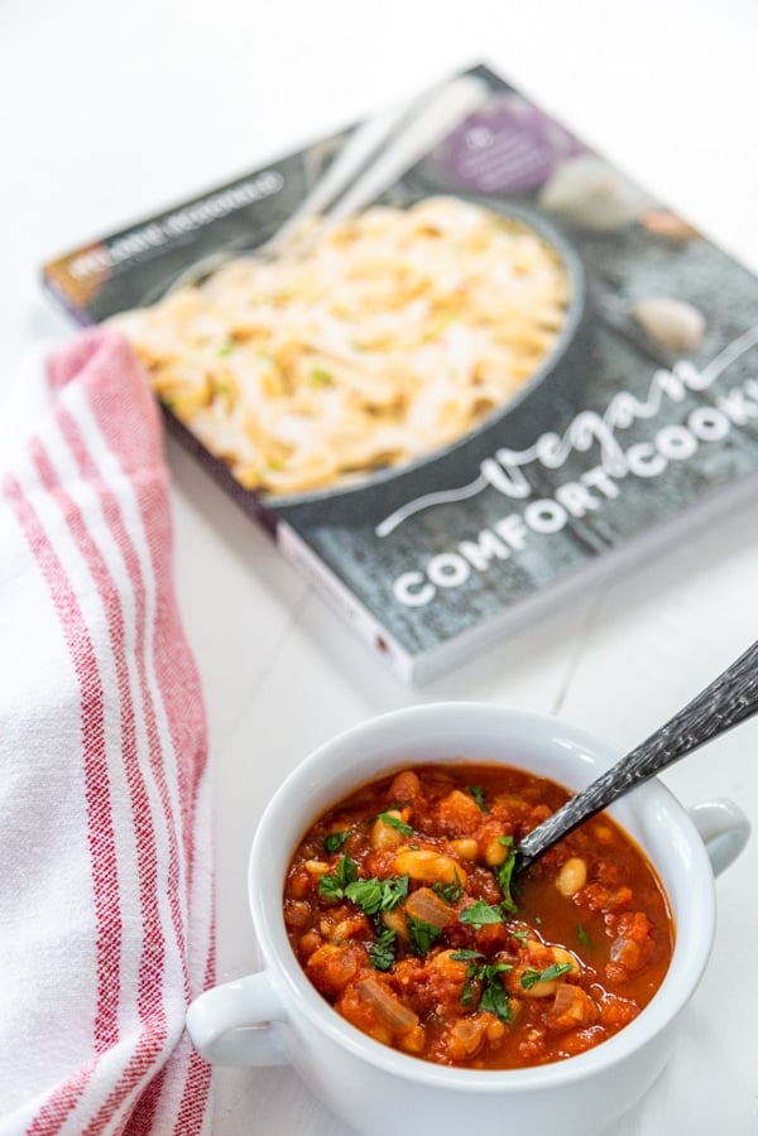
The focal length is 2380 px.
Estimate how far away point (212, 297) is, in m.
0.80
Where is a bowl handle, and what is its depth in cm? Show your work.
Pixel: (238, 1023)
Endpoints: (187, 1023), (286, 1019)
Size in the image = sqrt((286 - 187)**2 + (1023 - 1019)**2) = 99 px
Physical size ~ 2.4 cm
Distance from the camera = focal length * physical size / size in the image = 2380 * 2.4 / 99 = 57.7 cm
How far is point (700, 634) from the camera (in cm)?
72.3
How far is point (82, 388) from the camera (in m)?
0.73
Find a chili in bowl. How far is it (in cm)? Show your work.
Pixel: (474, 922)
Endpoints: (288, 872), (667, 967)
Size in the image = sqrt((667 - 288)**2 + (967 - 872)**2) = 391 px
Physical size ~ 9.8 cm
Distance from the camera = focal length * physical size / size in the image = 2380 * 9.8 / 391 = 59.7 cm
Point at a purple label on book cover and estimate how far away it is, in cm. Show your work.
Pixel: (505, 148)
Endpoints: (435, 160), (572, 135)
Size in the image = sqrt((572 - 435)**2 + (160 - 135)**2) = 139 px
Physical size ~ 5.0 cm
Distance from the camera = focal length * physical size / size in the image = 2380 * 5.0 / 139 = 85.6 cm
